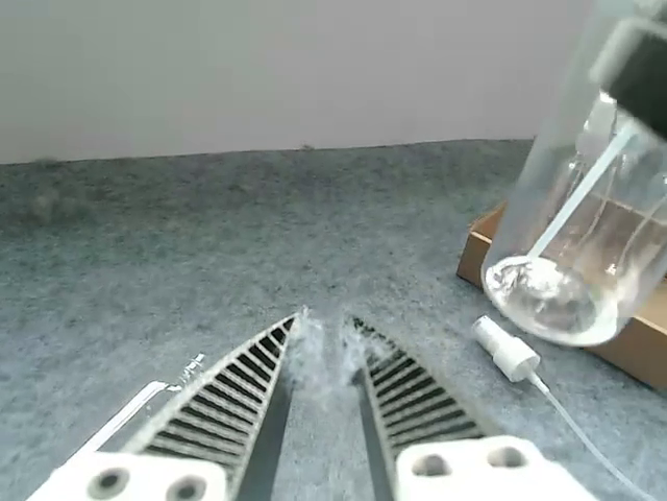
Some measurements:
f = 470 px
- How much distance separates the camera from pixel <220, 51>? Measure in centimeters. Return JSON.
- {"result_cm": 41.5}
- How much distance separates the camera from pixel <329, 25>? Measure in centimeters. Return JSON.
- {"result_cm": 43.0}
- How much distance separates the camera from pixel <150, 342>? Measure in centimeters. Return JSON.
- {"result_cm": 27.8}
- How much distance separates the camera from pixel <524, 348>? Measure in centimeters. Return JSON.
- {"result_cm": 28.6}
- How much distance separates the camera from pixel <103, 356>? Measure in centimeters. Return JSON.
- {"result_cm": 26.6}
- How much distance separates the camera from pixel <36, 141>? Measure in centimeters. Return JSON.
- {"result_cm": 40.6}
